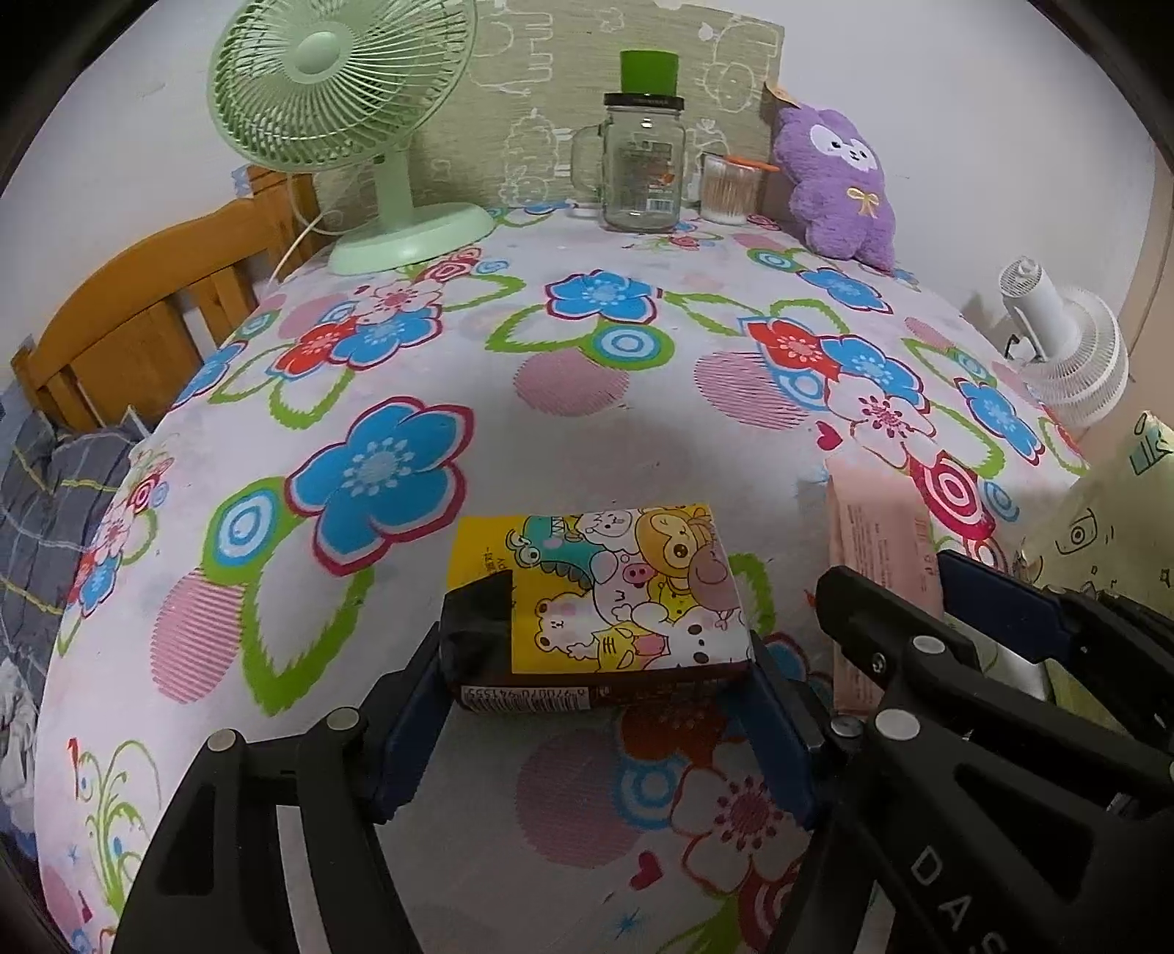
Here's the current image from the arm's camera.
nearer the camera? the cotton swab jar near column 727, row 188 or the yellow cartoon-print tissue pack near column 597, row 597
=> The yellow cartoon-print tissue pack.
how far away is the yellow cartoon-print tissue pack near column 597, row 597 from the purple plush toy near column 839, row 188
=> 19.1 in.
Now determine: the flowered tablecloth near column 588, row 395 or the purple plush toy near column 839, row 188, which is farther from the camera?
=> The purple plush toy.
